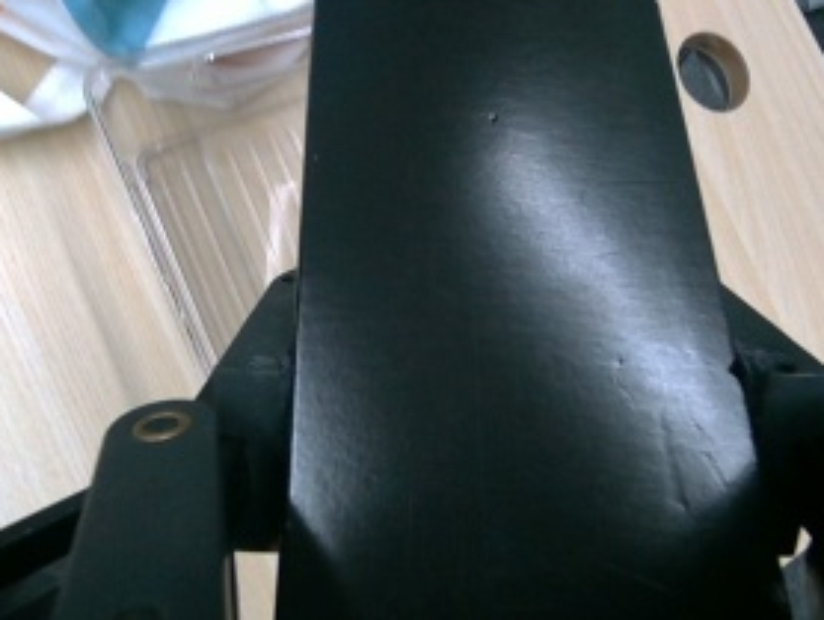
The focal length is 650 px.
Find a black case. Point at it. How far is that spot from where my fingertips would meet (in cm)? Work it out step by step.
Where the fingertips would meet: pixel (482, 307), depth ≈ 11.2 cm
Black case: pixel (493, 212), depth ≈ 8.0 cm
Ahead = object depth - fingertip depth = 8.0 - 11.2 = -3.2 cm
Right of the fingertips ≈ -0.1 cm
Down from the fingertips ≈ -1.4 cm
Straight-line distance = √(ahead² + right² + down²) = √((-3.2)² + (-0.1)² + (-1.4)²) = 3.5 cm
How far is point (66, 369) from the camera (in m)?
0.26
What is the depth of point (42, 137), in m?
0.27
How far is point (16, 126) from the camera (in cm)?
24.8
